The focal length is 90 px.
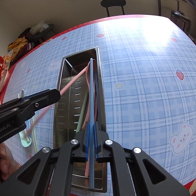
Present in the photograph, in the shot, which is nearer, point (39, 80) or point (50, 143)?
point (50, 143)

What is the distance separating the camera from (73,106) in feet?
0.66

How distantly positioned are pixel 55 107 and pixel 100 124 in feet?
0.31

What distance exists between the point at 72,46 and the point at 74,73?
140mm

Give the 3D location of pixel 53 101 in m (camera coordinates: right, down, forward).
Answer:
(-0.060, 0.005, 0.115)

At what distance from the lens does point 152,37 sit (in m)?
0.21

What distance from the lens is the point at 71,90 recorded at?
218mm

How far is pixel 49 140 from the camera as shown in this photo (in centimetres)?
18.9

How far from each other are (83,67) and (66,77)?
0.172 ft

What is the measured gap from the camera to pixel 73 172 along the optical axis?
0.480 feet

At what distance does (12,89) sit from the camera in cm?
35.0

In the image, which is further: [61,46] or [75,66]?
[61,46]

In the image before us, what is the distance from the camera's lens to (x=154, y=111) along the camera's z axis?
0.496ft

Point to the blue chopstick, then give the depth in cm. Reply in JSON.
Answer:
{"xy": [91, 105], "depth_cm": 13.4}

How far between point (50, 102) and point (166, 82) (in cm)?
22.2

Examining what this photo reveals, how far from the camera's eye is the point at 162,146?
0.404 ft

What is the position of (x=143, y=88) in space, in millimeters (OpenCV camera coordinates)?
(94, -20, 172)
